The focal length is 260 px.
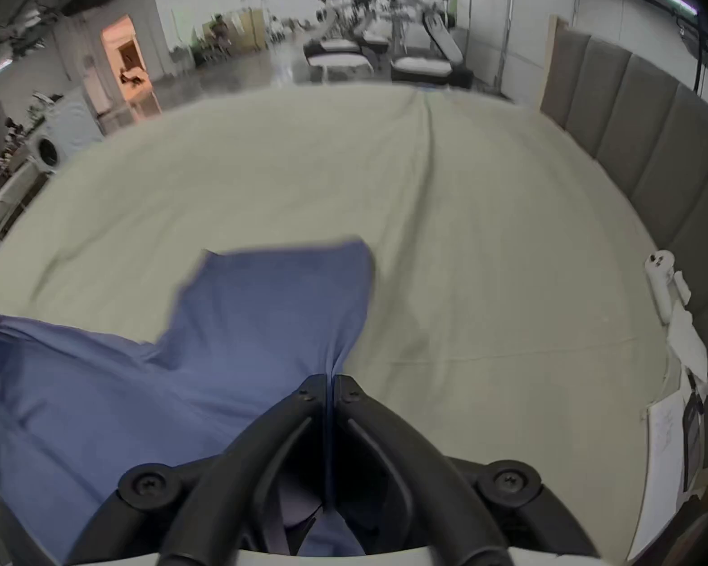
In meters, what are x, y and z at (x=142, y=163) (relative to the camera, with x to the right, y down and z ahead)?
(-0.451, -0.256, 0.381)

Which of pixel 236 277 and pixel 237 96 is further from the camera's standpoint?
pixel 237 96

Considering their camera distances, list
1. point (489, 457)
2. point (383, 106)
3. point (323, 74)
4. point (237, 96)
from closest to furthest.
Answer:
point (489, 457) < point (383, 106) < point (237, 96) < point (323, 74)

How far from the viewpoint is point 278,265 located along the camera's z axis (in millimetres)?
253

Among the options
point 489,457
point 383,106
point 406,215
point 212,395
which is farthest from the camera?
point 383,106

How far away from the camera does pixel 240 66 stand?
3586 millimetres

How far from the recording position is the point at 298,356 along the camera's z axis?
0.651 ft

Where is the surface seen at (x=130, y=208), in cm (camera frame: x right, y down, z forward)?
(-35.7, -11.8, 29.4)

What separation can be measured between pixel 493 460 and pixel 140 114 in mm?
5314

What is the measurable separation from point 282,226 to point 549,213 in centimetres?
36.5

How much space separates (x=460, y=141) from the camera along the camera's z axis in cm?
39.3

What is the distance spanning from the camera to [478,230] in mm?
268

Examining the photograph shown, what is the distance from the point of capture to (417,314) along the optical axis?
213 millimetres

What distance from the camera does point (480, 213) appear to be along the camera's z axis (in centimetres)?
28.4

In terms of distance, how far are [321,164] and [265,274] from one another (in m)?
0.187

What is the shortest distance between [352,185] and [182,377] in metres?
0.285

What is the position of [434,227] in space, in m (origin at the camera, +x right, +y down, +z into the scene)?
(0.089, -0.059, 0.267)

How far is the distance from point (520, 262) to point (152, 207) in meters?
0.492

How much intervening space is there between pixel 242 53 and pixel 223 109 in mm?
7286

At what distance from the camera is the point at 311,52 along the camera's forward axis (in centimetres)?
241.1

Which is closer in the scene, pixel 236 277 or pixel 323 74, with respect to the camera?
pixel 236 277

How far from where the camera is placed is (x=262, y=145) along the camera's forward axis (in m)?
0.375

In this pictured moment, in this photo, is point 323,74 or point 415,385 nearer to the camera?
point 415,385
